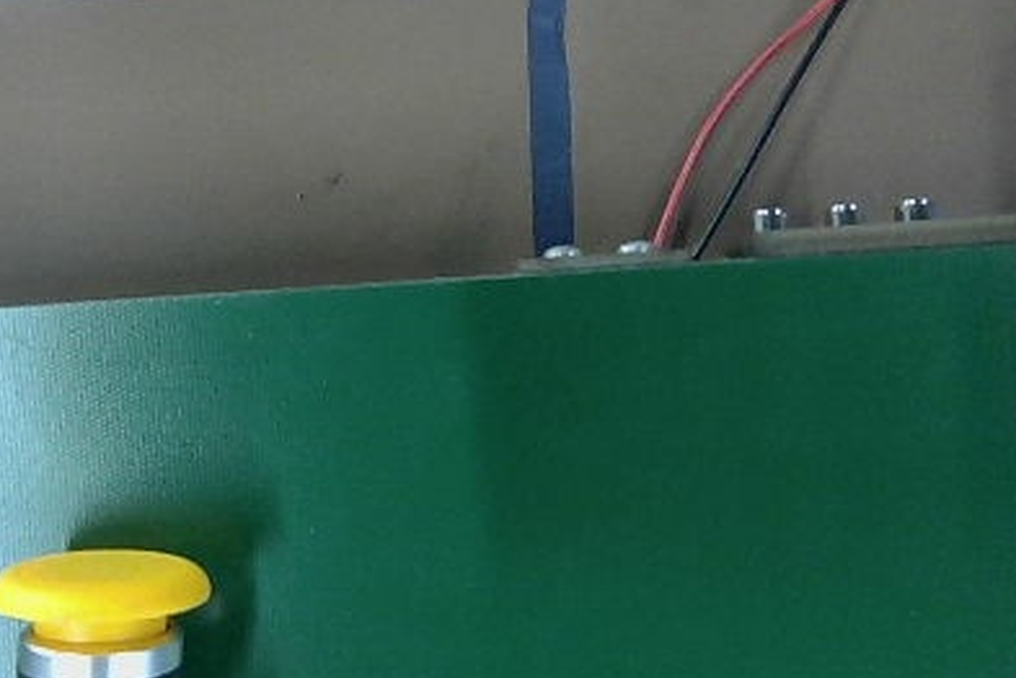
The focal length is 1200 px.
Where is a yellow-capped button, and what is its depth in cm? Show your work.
Pixel: (86, 599)
Edges: (99, 552), (99, 650)
Apparent size = 650 - 552 = 98 px
True size ≈ 1.9 cm
Depth = focal length × true size / apparent size = 1200 × 1.9 / 98 = 23.3 cm
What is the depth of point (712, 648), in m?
0.23
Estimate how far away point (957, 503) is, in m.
0.23
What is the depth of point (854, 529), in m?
0.23
